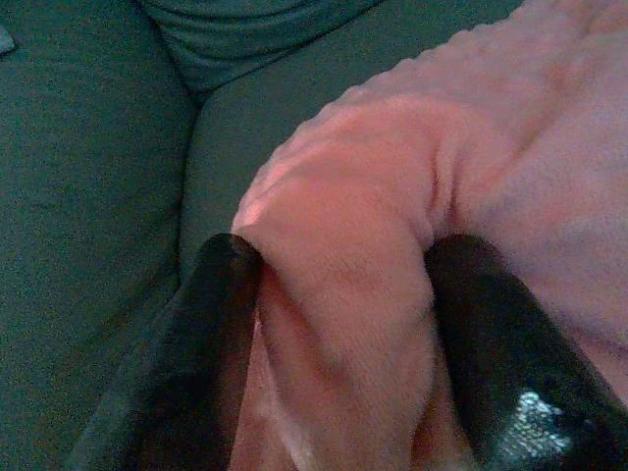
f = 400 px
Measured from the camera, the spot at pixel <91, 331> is 23.4 cm away.
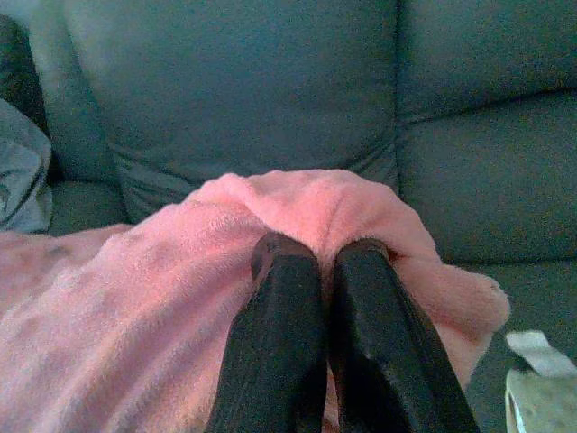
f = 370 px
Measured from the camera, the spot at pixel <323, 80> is 49.7 cm away.
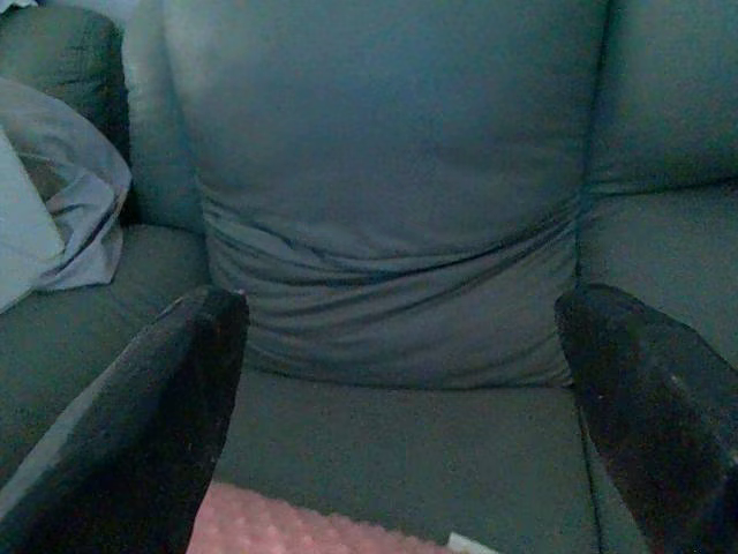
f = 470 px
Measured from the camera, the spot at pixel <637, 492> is 7.4 cm away.
